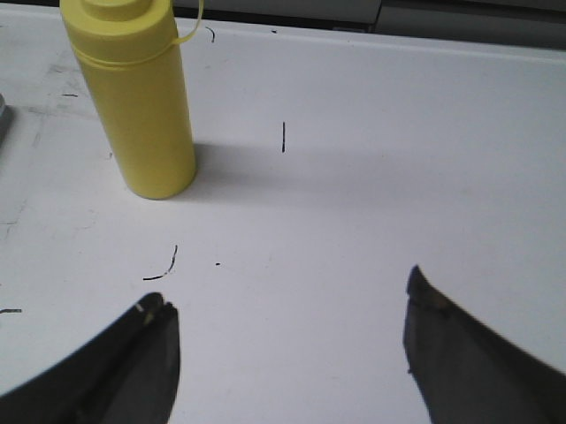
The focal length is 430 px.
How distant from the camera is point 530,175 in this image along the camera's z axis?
1.364ft

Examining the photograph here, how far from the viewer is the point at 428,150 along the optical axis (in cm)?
42.3

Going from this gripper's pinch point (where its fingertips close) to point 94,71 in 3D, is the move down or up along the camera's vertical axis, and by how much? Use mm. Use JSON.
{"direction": "up", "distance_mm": 108}

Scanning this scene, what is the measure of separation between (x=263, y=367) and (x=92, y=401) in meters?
0.248

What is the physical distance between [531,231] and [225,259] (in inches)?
10.38

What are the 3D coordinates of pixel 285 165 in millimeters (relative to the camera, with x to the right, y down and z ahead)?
(5, -33, 400)

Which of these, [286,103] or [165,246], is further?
[286,103]

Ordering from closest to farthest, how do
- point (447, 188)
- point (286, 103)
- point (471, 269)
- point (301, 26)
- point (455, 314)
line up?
1. point (455, 314)
2. point (471, 269)
3. point (447, 188)
4. point (286, 103)
5. point (301, 26)

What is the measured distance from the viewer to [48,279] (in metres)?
0.325

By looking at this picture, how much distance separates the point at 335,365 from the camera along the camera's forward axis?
1.008 feet

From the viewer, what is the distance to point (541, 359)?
0.321 metres

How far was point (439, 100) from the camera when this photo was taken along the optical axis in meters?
0.462

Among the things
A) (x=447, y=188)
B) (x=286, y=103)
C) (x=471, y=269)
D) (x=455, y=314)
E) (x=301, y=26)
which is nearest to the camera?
(x=455, y=314)

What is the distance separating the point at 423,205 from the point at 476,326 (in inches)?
12.29

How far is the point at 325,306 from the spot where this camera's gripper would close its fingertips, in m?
0.221

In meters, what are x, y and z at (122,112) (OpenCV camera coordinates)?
(-0.101, -0.057, 0.282)

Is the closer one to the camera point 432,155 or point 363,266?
point 363,266

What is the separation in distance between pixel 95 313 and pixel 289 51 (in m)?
0.333

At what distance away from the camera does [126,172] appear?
34.7 cm

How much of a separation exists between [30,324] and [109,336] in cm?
26.6

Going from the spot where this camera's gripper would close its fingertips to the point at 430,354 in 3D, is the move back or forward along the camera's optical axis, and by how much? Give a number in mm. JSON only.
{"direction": "back", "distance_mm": 19}

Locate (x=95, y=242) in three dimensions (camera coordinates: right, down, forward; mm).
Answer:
(-145, 32, 344)

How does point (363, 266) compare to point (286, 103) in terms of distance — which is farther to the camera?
point (286, 103)

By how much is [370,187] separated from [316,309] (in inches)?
5.00

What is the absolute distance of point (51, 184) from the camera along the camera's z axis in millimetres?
369

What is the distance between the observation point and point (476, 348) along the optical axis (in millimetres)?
80

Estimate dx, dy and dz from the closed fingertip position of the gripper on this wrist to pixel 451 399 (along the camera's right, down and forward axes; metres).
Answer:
(0.031, 0.008, -0.028)
